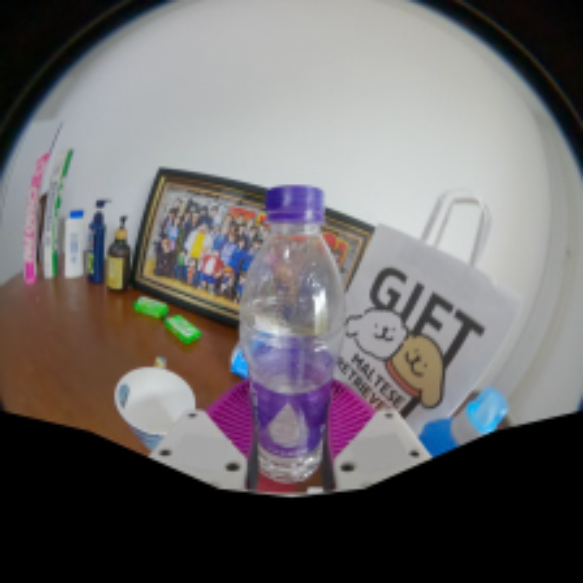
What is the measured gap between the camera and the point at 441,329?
27.6 centimetres

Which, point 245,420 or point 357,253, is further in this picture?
point 357,253

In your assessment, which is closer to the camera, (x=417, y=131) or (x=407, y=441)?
(x=407, y=441)

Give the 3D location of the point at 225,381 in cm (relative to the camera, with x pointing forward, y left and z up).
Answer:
(38.7, 12.6, -17.0)

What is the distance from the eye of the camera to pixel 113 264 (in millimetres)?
443

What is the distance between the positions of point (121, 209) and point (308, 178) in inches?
23.67

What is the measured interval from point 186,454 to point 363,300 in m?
0.39

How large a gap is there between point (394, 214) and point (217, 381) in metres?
0.58

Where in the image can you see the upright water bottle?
(290,326)

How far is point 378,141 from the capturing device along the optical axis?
481mm

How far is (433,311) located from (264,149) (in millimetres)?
529

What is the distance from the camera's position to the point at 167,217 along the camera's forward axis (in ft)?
1.68

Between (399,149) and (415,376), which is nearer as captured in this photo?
(415,376)

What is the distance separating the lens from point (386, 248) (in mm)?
375

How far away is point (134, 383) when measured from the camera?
20.0 centimetres

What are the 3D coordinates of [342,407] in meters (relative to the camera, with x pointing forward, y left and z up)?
(0.103, -0.025, -0.059)

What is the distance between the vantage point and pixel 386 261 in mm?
373

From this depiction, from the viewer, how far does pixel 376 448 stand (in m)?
0.07
